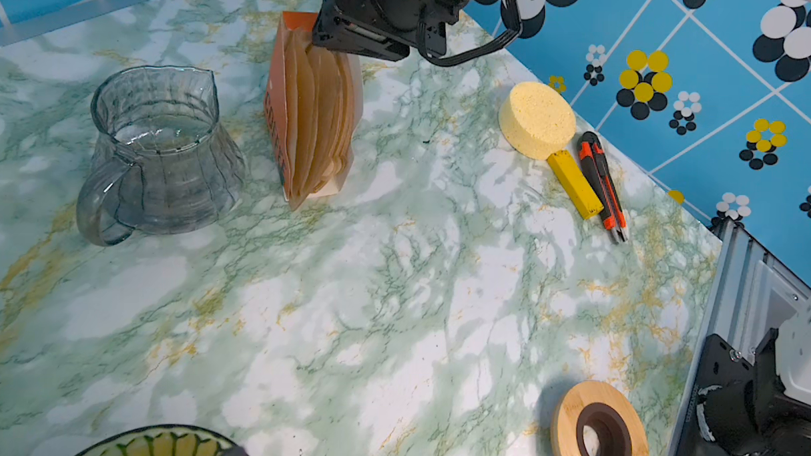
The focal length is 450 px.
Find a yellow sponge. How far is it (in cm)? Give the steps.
Location: (536, 116)
Edges: (505, 102), (570, 140)
Apparent span = sqrt((570 - 505)^2 + (140 - 102)^2) = 75 px
Physical span: about 9.6 cm
Depth = focal length * physical span / apparent span = 450 * 9.6 / 75 = 57.6 cm
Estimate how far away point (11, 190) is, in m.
0.34
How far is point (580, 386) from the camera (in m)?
0.42
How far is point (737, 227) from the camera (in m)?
0.69
